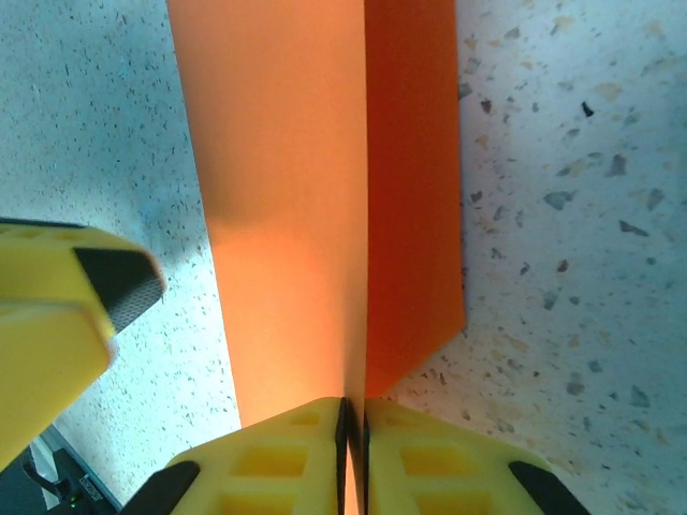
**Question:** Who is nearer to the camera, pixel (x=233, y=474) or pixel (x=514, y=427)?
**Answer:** Pixel (x=233, y=474)

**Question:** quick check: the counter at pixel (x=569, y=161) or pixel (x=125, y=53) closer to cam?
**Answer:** The counter at pixel (x=569, y=161)

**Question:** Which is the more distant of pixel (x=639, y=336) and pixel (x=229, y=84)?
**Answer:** Pixel (x=229, y=84)

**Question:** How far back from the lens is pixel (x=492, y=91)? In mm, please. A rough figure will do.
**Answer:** About 75 mm

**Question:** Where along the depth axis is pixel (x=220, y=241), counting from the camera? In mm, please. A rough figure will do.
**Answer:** About 143 mm

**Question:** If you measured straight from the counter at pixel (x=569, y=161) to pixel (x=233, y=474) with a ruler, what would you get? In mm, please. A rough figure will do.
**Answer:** About 73 mm

